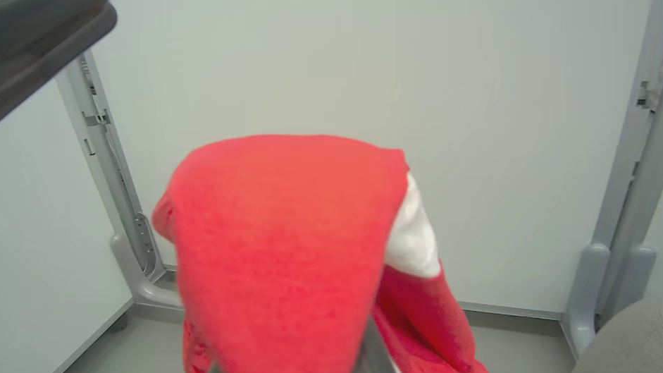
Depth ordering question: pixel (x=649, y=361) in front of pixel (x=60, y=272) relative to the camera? Yes
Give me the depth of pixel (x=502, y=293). Roughly 0.703 metres
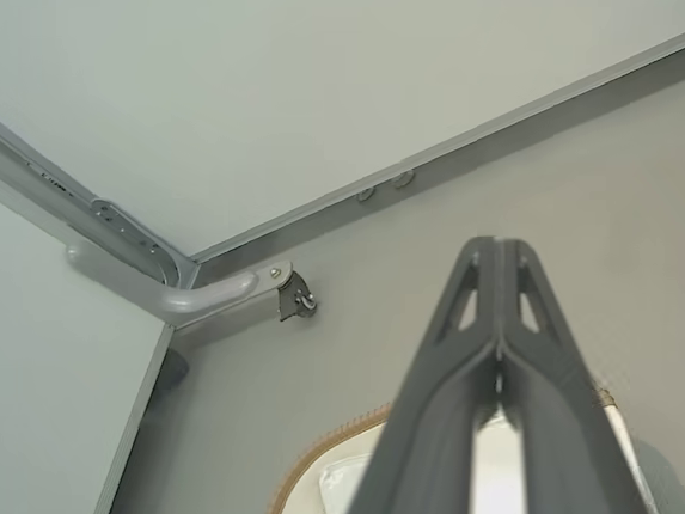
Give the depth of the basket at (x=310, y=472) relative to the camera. Roughly 0.509 metres
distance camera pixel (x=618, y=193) Roughly 0.636 metres
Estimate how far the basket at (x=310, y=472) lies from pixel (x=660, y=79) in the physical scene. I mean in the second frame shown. Roughly 0.629 metres
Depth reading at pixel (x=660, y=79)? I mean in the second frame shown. Roughly 0.697 metres
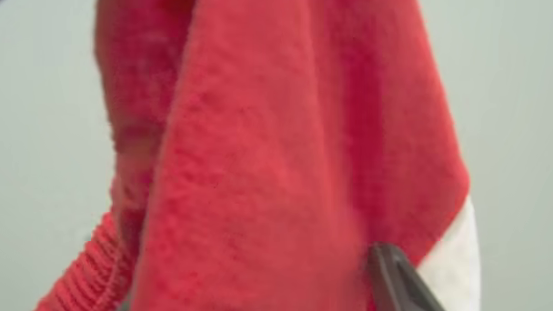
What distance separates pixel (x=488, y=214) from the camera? Roughly 0.563 metres
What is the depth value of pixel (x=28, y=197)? Roughly 0.502 metres
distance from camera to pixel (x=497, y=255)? Roughly 0.561 metres
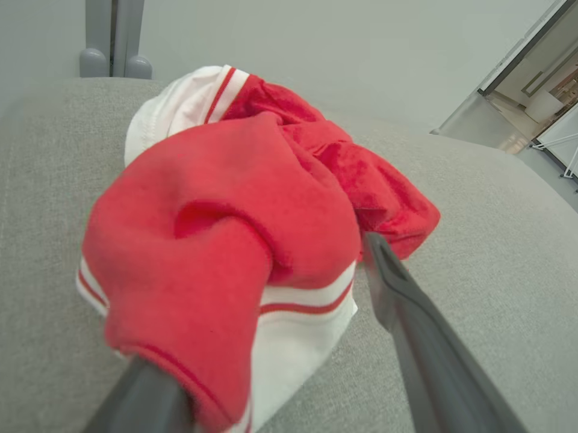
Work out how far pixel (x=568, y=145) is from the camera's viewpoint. Roughly 2.996 metres
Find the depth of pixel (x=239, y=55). Roughly 0.577 metres
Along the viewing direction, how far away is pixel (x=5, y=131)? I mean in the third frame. Roughly 0.481 metres
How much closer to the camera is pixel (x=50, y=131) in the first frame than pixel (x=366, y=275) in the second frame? 0.274 metres
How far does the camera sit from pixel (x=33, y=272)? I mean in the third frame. Roughly 0.513 metres
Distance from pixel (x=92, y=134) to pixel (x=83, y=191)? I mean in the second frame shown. Roughly 0.112 metres
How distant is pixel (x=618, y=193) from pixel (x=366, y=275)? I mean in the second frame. Roughly 0.366 metres
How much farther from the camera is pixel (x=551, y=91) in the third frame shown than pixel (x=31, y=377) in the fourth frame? 0.374 metres
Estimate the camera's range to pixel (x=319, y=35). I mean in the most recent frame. Roughly 0.603 metres
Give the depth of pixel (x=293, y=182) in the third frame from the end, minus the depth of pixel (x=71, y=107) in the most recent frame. 0.637 metres
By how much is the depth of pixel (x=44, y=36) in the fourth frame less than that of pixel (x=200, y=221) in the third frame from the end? 0.523 metres
